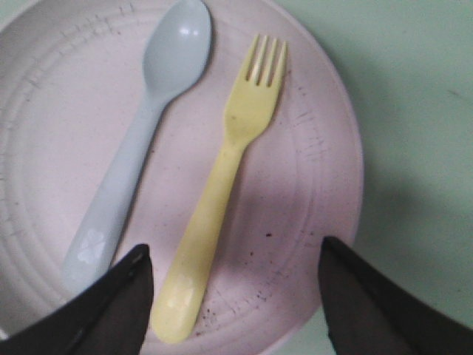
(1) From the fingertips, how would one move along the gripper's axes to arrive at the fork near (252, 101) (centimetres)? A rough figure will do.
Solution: 1 right, 4 up, 9 forward
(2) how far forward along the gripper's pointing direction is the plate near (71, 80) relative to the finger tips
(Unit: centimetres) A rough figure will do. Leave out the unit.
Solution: 10
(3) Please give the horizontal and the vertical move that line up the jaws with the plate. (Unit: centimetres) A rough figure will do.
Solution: 9 left, 5 up
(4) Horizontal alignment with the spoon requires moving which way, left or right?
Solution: left
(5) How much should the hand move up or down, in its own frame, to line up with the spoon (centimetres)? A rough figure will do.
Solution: 6 up
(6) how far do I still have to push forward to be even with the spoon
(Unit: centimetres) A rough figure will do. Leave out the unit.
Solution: 10
